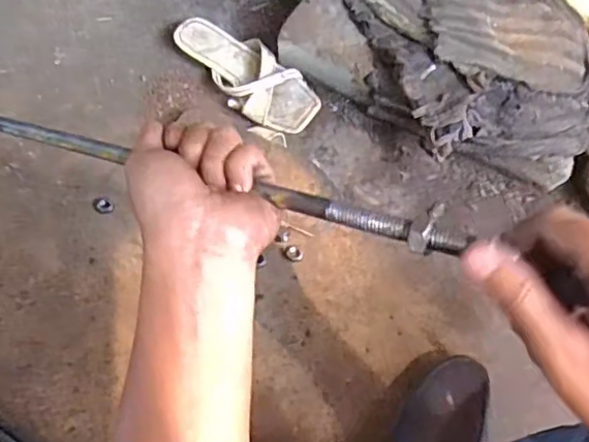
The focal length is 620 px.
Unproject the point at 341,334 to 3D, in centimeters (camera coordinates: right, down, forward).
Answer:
(5.5, 13.3, 73.0)

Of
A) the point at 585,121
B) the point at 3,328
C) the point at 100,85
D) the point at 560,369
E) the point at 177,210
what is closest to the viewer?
the point at 560,369

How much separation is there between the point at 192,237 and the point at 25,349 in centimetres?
49.1

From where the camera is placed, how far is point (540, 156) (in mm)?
772

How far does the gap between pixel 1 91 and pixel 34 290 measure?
0.303m

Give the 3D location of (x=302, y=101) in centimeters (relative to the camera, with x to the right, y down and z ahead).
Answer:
(1.1, -16.3, 84.7)

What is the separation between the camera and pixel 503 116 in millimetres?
772

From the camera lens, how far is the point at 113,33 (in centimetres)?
91.6

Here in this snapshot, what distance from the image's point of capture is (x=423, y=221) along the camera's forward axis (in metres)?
0.785

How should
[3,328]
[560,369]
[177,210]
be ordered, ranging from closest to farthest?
[560,369] → [177,210] → [3,328]

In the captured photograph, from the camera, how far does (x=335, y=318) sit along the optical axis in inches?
29.11

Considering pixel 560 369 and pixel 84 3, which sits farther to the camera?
pixel 84 3

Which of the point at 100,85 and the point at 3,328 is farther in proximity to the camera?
the point at 100,85

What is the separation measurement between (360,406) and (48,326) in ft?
1.208

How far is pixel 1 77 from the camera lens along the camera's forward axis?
34.22 inches

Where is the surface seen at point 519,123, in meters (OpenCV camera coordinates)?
(0.280, -0.121, 0.773)

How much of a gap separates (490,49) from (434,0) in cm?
10.9

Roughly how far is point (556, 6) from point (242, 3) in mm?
444

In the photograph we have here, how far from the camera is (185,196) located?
0.317m

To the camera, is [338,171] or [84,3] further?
[84,3]

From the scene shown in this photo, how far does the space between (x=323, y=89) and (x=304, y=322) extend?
334 mm

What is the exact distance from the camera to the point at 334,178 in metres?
0.813

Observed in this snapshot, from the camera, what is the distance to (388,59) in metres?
0.799
